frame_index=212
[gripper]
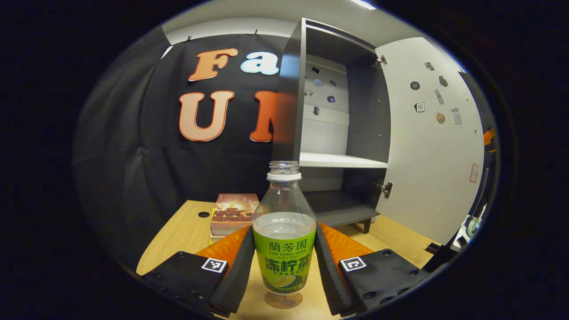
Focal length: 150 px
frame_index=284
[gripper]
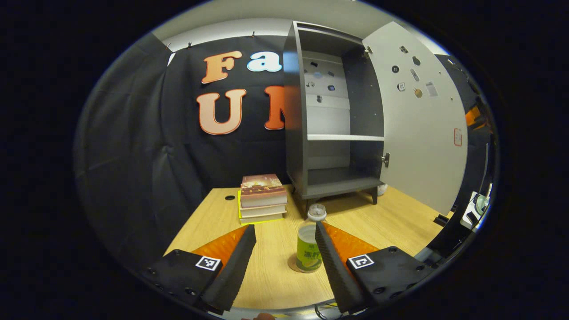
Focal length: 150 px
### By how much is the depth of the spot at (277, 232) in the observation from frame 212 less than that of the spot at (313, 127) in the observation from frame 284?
61.3 centimeters

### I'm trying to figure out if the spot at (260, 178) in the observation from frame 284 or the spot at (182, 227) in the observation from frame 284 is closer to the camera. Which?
the spot at (182, 227) in the observation from frame 284

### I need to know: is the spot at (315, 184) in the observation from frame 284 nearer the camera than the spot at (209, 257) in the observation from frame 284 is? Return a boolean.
false

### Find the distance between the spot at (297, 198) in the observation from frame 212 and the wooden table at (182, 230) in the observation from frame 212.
55.9 centimeters

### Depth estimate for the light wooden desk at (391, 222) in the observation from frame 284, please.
39.1 centimeters

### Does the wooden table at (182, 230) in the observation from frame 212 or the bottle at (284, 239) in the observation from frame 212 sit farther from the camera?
the wooden table

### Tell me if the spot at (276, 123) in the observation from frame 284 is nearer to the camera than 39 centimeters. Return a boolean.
false

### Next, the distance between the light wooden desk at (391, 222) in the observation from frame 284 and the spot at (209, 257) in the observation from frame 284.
60.6 centimeters

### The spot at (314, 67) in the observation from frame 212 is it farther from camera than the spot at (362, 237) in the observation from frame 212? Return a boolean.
true

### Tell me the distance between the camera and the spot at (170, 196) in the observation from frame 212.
70.7 centimeters

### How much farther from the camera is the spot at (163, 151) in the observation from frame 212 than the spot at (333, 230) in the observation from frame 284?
51.8 centimeters

